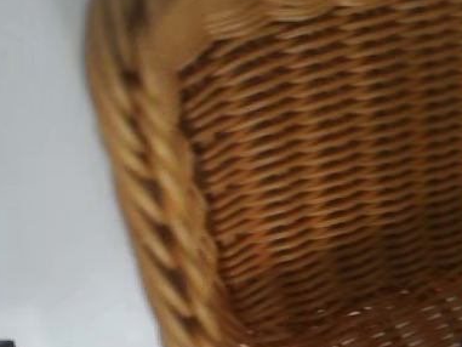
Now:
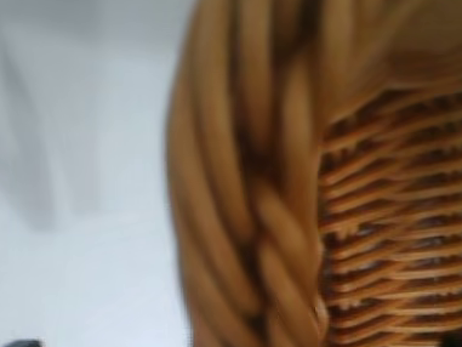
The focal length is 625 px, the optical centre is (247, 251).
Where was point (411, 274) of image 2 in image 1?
[256, 164]
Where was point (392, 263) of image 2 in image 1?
[240, 159]
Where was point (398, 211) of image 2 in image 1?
[238, 122]
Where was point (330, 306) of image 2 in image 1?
[205, 193]
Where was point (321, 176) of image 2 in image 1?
[183, 104]
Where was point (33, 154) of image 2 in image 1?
out of view
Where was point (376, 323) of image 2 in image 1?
[238, 201]
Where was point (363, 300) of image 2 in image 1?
[226, 186]
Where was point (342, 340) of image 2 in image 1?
[217, 216]
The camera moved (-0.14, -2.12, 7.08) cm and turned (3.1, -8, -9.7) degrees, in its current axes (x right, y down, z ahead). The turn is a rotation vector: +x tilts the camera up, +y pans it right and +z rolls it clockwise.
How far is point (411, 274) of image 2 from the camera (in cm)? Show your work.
In image 1: (256, 164)
Lens distortion: small
With the camera's turn undone = (256, 164) rotated by (-3.1, 8, 9.7) degrees = (355, 207)
Parallax in y = 207 − 274 = -67 px
Pixels from centre = 207 − 251 = -44 px
Depth = (focal length × move down − pixels from centre × move ahead) ÷ parallax = (625 × (-2.12) − (-44) × 7.08) ÷ (-67) = (-1325 − (-311.52)) ÷ (-67) = -1013.48 ÷ (-67) = 15.1 cm
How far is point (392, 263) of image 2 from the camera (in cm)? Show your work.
In image 1: (240, 159)
Lens distortion: small
With the camera's turn undone = (240, 159) rotated by (-3.1, 8, 9.7) degrees = (340, 200)
Parallax in y = 200 − 263 = -63 px
Pixels from centre = 200 − 251 = -51 px
Depth = (focal length × move down − pixels from centre × move ahead) ÷ parallax = (625 × (-2.12) − (-51) × 7.08) ÷ (-63) = (-1325 − (-361.08)) ÷ (-63) = -963.92 ÷ (-63) = 15.3 cm
